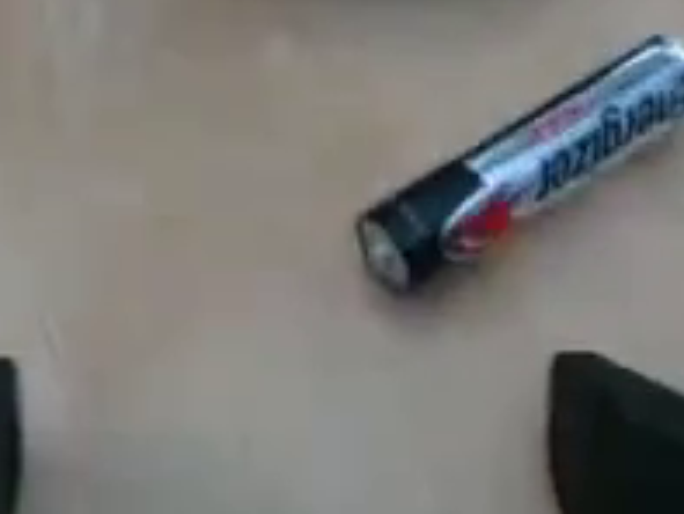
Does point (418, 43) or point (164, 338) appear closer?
point (164, 338)

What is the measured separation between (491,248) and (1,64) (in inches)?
2.56

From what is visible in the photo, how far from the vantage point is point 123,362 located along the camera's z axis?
0.12 m

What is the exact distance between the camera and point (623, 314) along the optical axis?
123 millimetres

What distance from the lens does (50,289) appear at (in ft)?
0.40

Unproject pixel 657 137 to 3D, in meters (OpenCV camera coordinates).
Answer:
(0.035, -0.014, 0.134)

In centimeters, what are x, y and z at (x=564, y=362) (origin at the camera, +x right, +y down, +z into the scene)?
(2.0, 1.0, 10.8)

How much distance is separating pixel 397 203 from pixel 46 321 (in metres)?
0.04

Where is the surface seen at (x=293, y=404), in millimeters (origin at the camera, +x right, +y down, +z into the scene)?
(-5, 15, 116)

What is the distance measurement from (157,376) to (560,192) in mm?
48

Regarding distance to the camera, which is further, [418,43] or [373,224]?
[418,43]

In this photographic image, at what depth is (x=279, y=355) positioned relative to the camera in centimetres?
11.9

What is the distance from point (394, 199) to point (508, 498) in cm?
3.2

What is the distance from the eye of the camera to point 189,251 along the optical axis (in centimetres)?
12.5

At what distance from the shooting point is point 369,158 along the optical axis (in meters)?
0.13

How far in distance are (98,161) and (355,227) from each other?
1.27 inches

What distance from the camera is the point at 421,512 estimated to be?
111 mm

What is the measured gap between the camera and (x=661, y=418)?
0.09m

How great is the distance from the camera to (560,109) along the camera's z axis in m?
0.13
